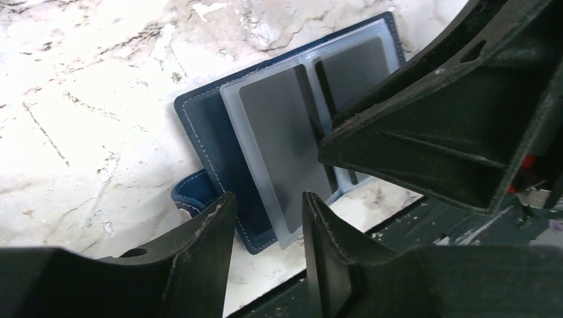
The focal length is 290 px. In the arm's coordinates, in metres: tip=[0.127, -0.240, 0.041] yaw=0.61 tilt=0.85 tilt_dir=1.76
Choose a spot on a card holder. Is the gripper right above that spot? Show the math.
Card holder: pixel (228, 175)
Spot straight below the gripper: (266, 196)
Error right in the picture ≈ -0.017 m
Error up in the picture ≈ 0.011 m
Picture right, in the arm's axes = (cos(yaw), sin(yaw)) = (cos(0.61), sin(0.61)) = (0.820, 0.573)
Picture up, in the arm's axes = (-sin(yaw), cos(yaw)) = (-0.573, 0.820)
Move = error right × picture right + error up × picture up = -0.017 × (0.820, 0.573) + 0.011 × (-0.573, 0.820) = (-0.020, -0.001) m
Target = tip + move = (0.127, -0.240) + (-0.020, -0.001) = (0.107, -0.241) m
Distance to move = √((-0.020)² + (-0.001)²) = 0.02002 m
Lined up (within 0.02 m)? 0.02002 ≥ 0.02, so no
